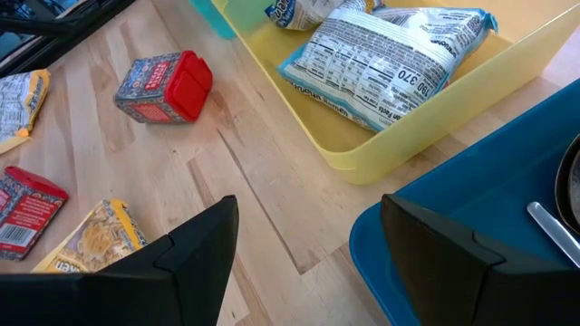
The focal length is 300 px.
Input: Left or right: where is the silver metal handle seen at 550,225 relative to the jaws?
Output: right
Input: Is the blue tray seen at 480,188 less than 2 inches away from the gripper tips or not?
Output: No.
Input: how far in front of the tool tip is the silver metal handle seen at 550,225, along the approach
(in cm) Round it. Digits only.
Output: 4
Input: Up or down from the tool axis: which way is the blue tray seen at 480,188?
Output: down
